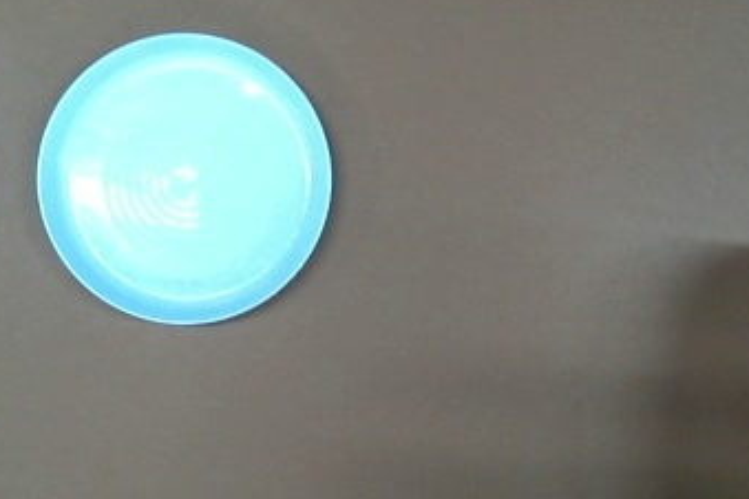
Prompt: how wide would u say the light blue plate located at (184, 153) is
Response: About 18.4 cm.

